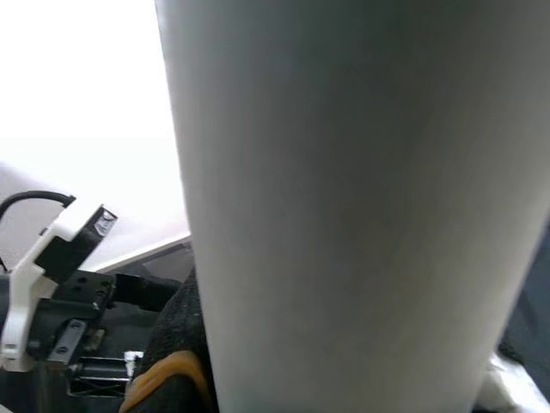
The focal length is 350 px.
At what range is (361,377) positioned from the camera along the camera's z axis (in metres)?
0.055

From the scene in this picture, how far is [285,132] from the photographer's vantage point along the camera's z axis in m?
0.045

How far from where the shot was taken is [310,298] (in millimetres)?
50

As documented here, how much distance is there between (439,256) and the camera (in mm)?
47

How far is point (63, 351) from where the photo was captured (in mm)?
181

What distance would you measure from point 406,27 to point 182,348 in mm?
62

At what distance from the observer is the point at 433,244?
4.6 centimetres

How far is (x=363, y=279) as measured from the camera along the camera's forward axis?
48 millimetres

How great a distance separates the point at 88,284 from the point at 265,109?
20.6 cm

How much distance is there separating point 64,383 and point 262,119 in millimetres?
206

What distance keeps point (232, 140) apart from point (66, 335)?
190 mm

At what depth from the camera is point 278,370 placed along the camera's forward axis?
0.059 metres

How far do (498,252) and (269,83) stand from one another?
4.0cm

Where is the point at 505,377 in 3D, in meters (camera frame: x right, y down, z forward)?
(0.042, 0.032, 0.063)

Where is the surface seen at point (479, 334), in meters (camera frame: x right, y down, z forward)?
(0.033, 0.022, 0.056)

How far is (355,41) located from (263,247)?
0.030 meters

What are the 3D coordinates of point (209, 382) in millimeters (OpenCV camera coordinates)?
(-13, 34, 64)

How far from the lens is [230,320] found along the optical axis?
0.060 metres
